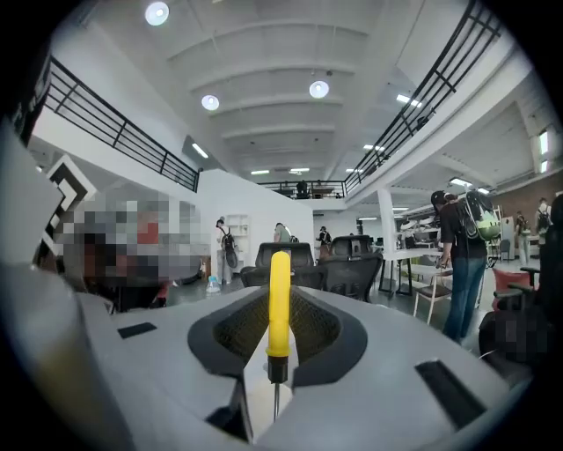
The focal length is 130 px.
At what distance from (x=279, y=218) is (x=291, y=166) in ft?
14.901

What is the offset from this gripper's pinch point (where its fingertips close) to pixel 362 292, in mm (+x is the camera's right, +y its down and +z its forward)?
(693, 531, 856)

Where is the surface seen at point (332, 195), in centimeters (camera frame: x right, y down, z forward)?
(214.2, -123.9, 549.4)

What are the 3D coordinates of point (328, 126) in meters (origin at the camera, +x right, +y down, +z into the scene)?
(1.890, -4.007, 4.600)

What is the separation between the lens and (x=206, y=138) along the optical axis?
431.7 centimetres

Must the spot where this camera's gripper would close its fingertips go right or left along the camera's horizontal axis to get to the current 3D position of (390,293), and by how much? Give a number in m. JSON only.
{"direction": "right", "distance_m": 1.904}

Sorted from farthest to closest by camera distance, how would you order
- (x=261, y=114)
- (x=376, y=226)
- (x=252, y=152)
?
(x=252, y=152) > (x=376, y=226) > (x=261, y=114)

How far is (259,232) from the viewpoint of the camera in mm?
3735

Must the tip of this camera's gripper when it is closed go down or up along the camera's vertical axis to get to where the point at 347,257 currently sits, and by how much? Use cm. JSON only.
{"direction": "down", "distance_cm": 19.2}

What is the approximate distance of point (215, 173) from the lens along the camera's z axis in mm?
4083

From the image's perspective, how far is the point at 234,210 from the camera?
3845 millimetres

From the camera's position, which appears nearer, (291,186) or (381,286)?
(381,286)

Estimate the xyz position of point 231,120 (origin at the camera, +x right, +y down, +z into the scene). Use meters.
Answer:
(-1.963, -3.992, 4.182)

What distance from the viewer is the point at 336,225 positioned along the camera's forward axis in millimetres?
5361

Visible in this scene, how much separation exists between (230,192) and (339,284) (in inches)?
153.91

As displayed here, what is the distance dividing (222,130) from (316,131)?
12.970 feet

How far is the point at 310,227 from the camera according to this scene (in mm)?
3714

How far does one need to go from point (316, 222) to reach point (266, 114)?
469.8cm

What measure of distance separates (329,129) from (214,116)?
15.208 feet

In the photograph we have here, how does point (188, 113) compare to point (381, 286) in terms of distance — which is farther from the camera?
point (188, 113)

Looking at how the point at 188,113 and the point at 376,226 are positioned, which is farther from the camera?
the point at 376,226

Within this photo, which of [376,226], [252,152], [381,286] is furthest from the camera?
[252,152]

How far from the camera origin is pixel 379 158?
3000 millimetres

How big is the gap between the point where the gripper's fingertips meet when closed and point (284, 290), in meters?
0.010

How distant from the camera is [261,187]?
394.9 centimetres

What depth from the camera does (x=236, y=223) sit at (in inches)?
148.40

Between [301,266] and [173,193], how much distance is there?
4189 millimetres
